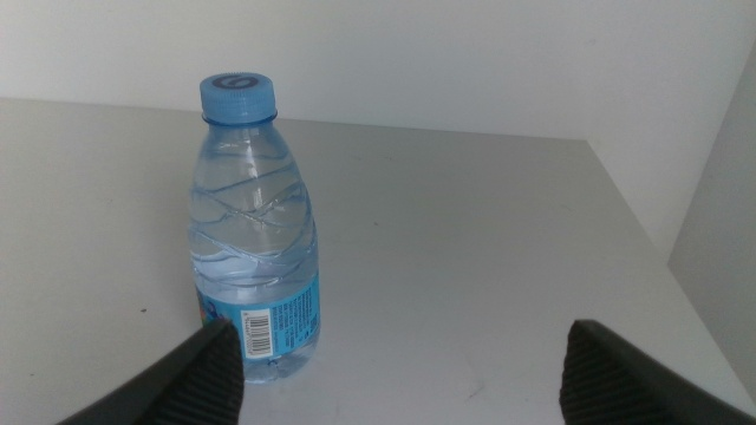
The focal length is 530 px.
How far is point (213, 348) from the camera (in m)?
0.10
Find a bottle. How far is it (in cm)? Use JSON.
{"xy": [253, 235], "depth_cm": 24.6}
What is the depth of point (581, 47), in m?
0.58
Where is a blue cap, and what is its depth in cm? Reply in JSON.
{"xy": [238, 96], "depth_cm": 21.7}
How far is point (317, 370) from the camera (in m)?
0.31
